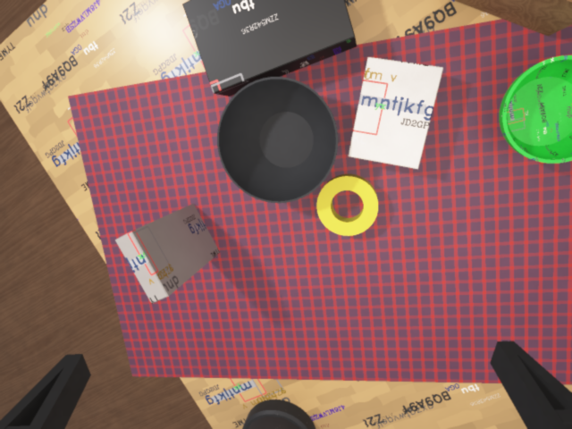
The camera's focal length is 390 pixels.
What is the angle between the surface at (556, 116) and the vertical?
~90°
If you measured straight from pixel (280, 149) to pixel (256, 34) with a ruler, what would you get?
~11.0 centimetres
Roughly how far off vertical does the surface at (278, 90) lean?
~32°
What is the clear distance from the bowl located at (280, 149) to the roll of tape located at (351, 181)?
~1.1 centimetres
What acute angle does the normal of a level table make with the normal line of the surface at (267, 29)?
~0°
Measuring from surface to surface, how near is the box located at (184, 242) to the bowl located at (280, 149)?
~7.1 centimetres
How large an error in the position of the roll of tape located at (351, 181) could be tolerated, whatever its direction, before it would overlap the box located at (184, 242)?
~12.4 centimetres
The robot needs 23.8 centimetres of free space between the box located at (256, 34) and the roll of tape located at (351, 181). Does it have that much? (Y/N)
N
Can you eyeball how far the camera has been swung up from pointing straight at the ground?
~18°
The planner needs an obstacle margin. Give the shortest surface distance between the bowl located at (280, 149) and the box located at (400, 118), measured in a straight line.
~1.1 centimetres
